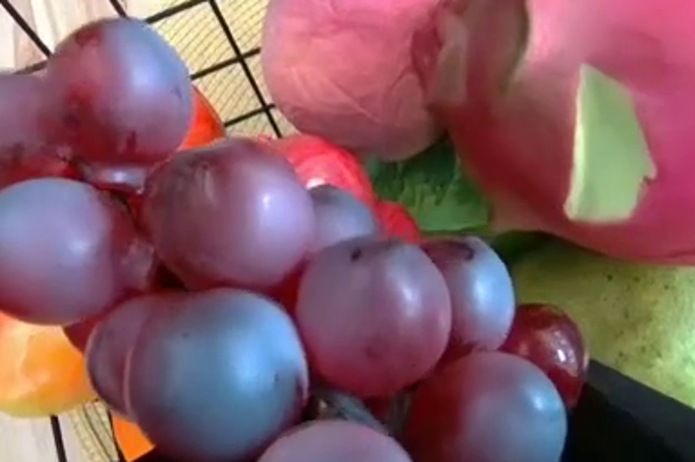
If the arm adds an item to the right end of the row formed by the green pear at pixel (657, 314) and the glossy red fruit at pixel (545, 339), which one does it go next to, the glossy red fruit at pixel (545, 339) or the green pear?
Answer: the green pear
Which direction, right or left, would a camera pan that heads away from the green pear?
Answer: left
